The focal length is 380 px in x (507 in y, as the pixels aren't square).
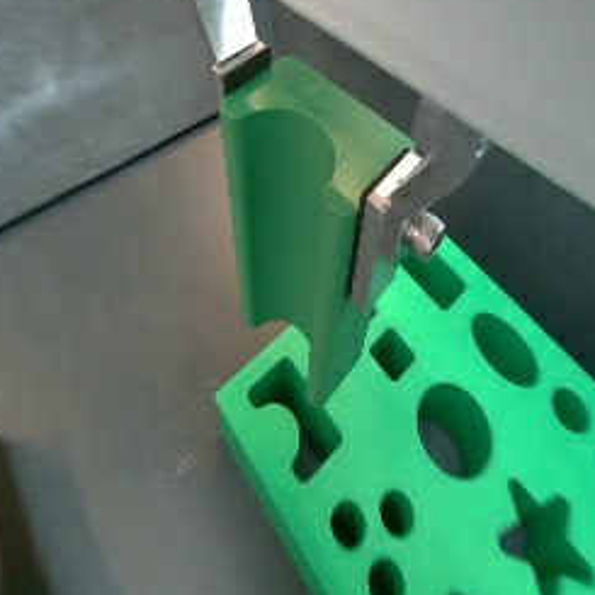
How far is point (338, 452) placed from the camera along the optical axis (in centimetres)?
25.2

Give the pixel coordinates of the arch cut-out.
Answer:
(287, 404)

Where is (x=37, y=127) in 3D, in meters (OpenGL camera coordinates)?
(-0.269, 0.132, -0.380)

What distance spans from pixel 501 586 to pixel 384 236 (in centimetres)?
20.6

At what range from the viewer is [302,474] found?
29.1 centimetres

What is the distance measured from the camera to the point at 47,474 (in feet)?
0.91

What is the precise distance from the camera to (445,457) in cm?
30.5

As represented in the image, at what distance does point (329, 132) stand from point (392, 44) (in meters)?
0.05

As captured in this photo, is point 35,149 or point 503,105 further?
point 35,149

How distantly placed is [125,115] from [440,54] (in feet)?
1.42

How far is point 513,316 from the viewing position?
31.4 cm

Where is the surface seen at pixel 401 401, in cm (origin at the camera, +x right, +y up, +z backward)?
(7.4, -5.6, -27.2)

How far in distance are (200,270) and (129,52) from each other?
0.714 ft

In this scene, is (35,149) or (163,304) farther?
(35,149)

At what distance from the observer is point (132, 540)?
26.3 cm

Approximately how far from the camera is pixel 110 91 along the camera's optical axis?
41.2 centimetres

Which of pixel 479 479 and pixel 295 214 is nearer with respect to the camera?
pixel 295 214

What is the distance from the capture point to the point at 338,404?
0.27 m
